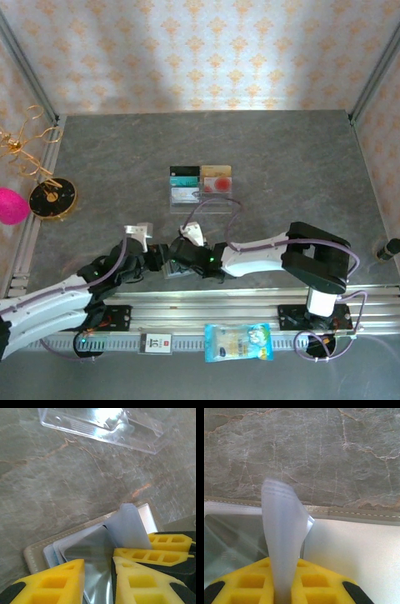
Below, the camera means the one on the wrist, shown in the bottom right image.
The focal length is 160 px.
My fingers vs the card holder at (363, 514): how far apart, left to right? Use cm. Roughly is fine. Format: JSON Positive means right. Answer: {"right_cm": 5}
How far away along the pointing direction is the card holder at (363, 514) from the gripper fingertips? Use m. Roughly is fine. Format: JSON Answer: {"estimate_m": 0.02}
